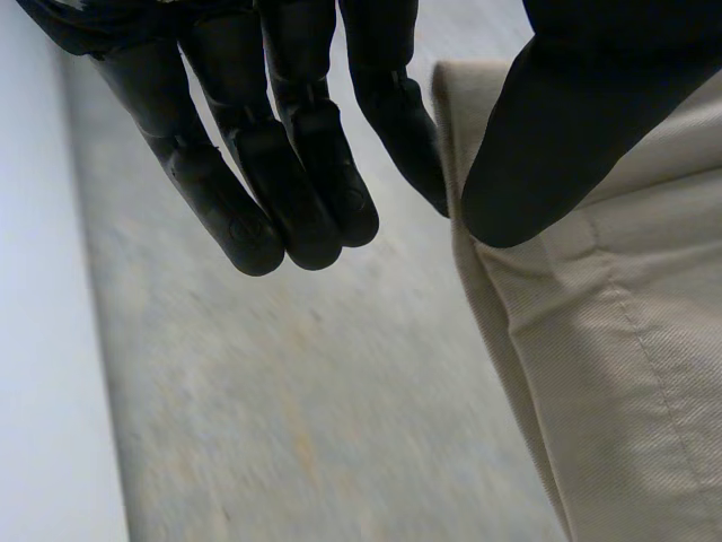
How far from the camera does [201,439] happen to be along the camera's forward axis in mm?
545

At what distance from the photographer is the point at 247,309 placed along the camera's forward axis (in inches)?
23.28

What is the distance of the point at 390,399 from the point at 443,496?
0.379ft

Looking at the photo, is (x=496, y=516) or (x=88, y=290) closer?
(x=496, y=516)

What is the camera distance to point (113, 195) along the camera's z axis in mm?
700

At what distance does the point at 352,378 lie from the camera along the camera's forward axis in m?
0.531

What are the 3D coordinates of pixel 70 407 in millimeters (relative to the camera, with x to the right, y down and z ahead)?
(-333, 151, 501)

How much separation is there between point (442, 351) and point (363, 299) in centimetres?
11.7

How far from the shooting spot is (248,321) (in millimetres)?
586

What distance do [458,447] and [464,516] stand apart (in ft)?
0.221

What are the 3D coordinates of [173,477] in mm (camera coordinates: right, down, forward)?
(-229, 245, 532)

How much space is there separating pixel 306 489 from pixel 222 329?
0.229 metres

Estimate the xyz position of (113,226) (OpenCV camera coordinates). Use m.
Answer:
(-0.385, -0.075, 0.681)

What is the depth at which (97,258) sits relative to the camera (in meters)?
0.664

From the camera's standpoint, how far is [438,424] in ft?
1.630

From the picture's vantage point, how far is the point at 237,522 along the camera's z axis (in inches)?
19.80

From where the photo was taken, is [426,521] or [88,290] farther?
[88,290]

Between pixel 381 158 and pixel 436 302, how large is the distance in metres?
0.223

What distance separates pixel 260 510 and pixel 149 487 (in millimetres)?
144

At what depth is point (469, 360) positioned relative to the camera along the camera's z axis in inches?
20.23

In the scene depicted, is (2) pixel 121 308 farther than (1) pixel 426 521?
Yes
